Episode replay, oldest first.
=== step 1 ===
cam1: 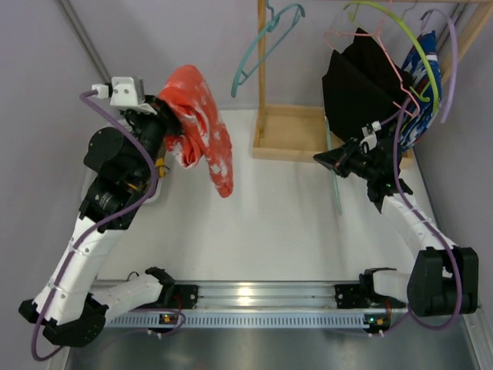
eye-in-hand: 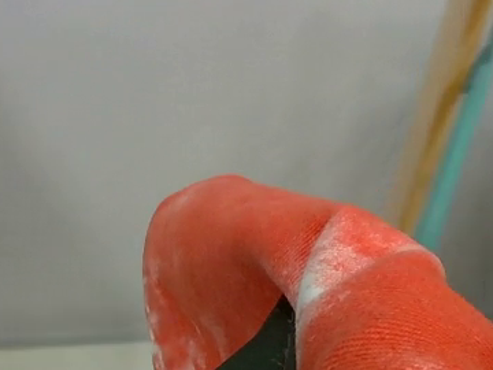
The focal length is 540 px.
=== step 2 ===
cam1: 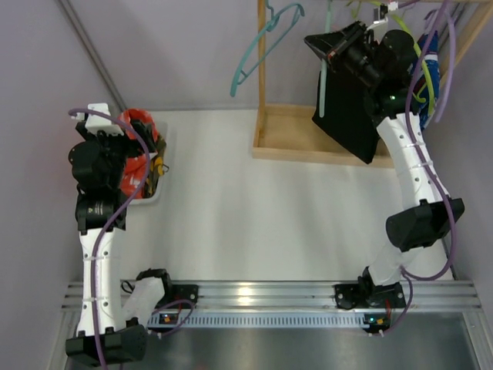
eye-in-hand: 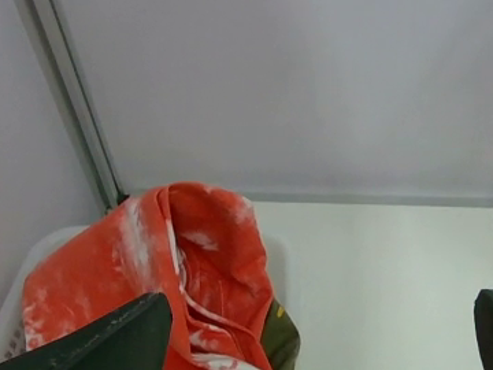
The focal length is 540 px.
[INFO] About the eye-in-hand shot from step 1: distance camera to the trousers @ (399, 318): 0.08 m
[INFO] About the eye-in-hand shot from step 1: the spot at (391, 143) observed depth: 0.68 m
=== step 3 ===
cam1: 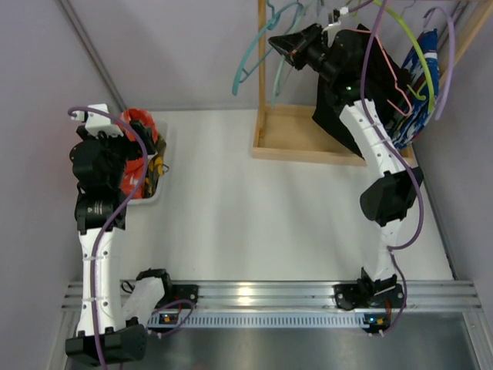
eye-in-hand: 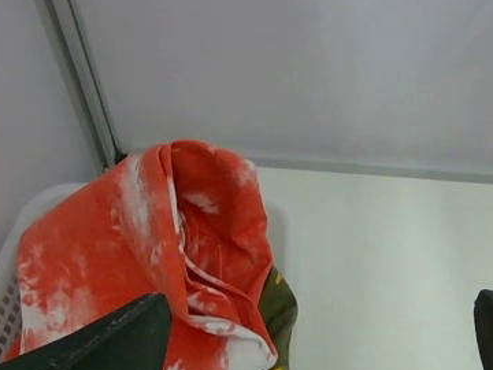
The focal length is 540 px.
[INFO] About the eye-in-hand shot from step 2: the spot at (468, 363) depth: 0.52 m
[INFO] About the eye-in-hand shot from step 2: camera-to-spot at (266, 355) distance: 0.42 m
